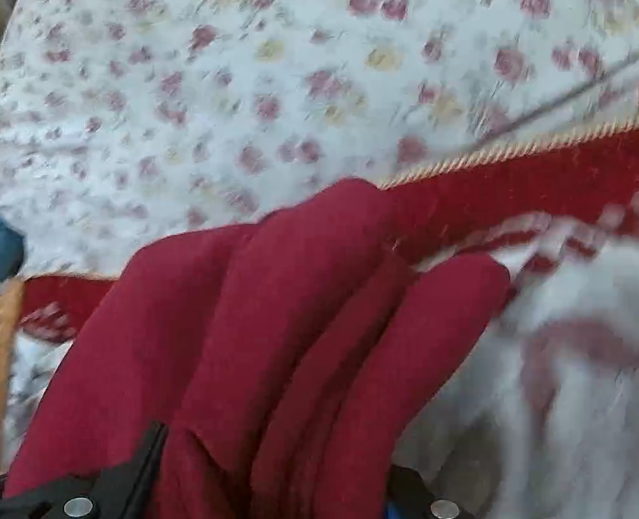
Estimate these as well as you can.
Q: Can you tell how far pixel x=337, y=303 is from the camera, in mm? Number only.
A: 108
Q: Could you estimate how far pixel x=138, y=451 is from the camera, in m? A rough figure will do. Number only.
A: 0.09
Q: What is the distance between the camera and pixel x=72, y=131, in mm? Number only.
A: 513
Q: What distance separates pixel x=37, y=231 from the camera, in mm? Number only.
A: 691
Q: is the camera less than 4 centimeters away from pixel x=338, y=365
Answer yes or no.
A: No.
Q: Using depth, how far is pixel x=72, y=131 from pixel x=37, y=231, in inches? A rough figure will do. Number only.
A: 12
